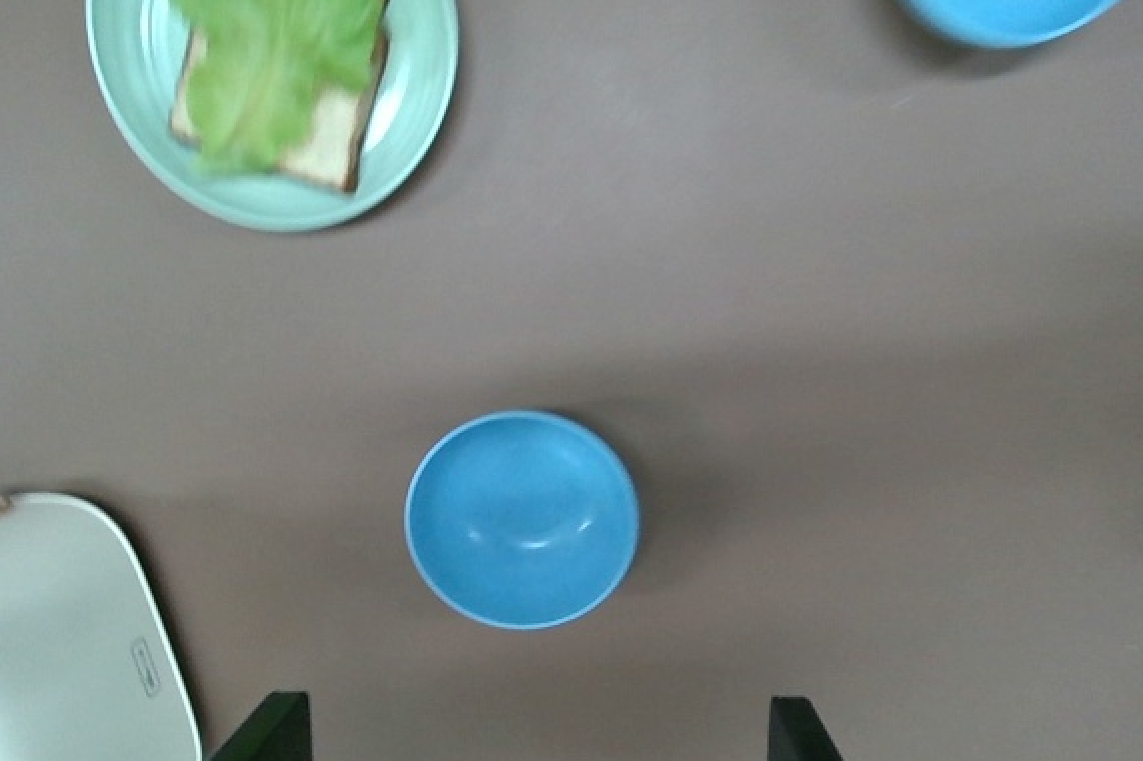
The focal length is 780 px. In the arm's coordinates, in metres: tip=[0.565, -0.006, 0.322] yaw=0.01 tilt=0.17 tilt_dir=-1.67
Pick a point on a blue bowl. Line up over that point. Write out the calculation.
Blue bowl: at (521, 511)
Going straight down, the gripper lands at: (585, 381)
Offset right in the picture: about -0.042 m
Offset up in the picture: about -0.080 m
Picture right, in the arm's axes = (cos(yaw), sin(yaw)) = (cos(0.01), sin(0.01)) = (1.000, 0.010)
Picture up, in the arm's axes = (-sin(yaw), cos(yaw)) = (-0.010, 1.000)
Move = offset right * picture right + offset up * picture up = -0.042 * (1.000, 0.010) + (-0.080) * (-0.010, 1.000) = (-0.041, -0.080) m
New position = tip + move = (0.565, -0.006) + (-0.041, -0.080) = (0.524, -0.086) m
Distance to move = sqrt((-0.041)^2 + (-0.080)^2) = 0.090 m
Already lined up (within 0.02 m)? 0.090 >= 0.02, so no
